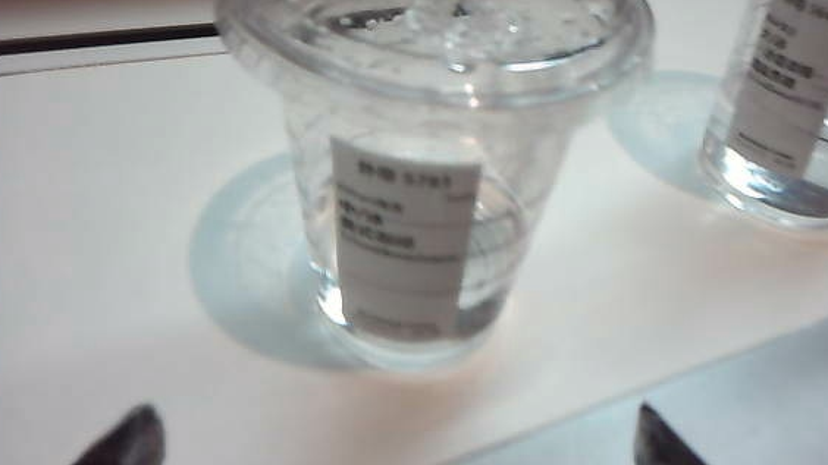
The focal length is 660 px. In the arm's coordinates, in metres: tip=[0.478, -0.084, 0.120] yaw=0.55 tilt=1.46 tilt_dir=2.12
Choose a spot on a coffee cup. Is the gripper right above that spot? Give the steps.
Coffee cup: at (426, 118)
Going straight down, the gripper lands: below the image
Gap right in the image ≈ 0.000 m
Gap up in the image ≈ 0.057 m
Image right, in the arm's axes = (cos(yaw), sin(yaw)) = (cos(0.55), sin(0.55)) = (0.853, 0.523)
Image up, in the arm's axes = (-sin(yaw), cos(yaw)) = (-0.523, 0.853)
Move = gap right × image right + gap up × image up = 0.000 × (0.853, 0.523) + 0.057 × (-0.523, 0.853) = (-0.030, 0.049) m
Target = tip + move = (0.478, -0.084) + (-0.030, 0.049) = (0.448, -0.035) m
Distance to move = √((-0.030)² + 0.049²) = 0.057 m
Lined up (within 0.02 m)? 0.057 ≥ 0.02, so no
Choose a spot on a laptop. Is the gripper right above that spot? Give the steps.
Laptop: at (800, 411)
Going straight down, the gripper lands: below the image
Gap right in the image ≈ 0.105 m
Gap up in the image ≈ 0.054 m
Image right, in the arm's axes = (cos(yaw), sin(yaw)) = (cos(0.55), sin(0.55)) = (0.853, 0.523)
Image up, in the arm's axes = (-sin(yaw), cos(yaw)) = (-0.523, 0.853)
Move = gap right × image right + gap up × image up = 0.105 × (0.853, 0.523) + 0.054 × (-0.523, 0.853) = (0.061, 0.101) m
Target = tip + move = (0.478, -0.084) + (0.061, 0.101) = (0.539, 0.017) m
Distance to move = √(0.061² + 0.101²) = 0.118 m
Lined up (within 0.02 m)? 0.118 ≥ 0.02, so no
